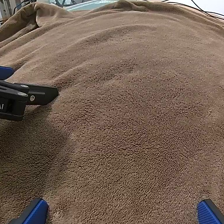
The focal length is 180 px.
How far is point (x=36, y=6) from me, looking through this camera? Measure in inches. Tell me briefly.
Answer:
The estimated depth of point (x=36, y=6) from the camera is 15.4 in.
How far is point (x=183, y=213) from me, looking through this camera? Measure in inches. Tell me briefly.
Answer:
The estimated depth of point (x=183, y=213) from the camera is 3.5 in.
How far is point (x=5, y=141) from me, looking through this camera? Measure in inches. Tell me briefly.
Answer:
The estimated depth of point (x=5, y=141) from the camera is 5.3 in.
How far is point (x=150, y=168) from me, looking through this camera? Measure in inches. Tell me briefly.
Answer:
The estimated depth of point (x=150, y=168) from the camera is 4.4 in.
